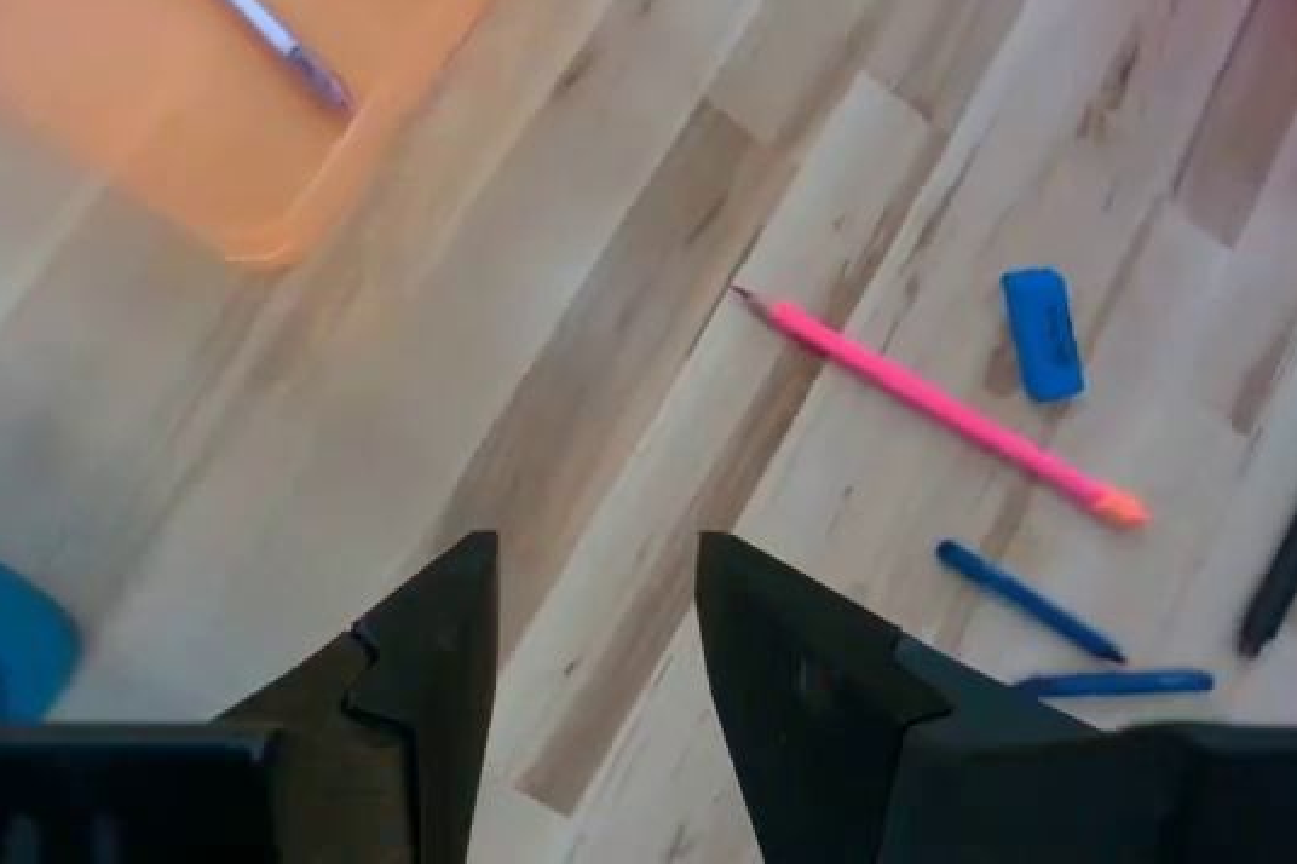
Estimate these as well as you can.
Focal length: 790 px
Prompt: Starting a slow upward pan at the bottom of the picture, which would a viewer see before the other: the blue eraser or the blue crayon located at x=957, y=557?
Response: The blue crayon

Prompt: Where should a highlight box go to cover the blue crayon, left or right?
Response: Right

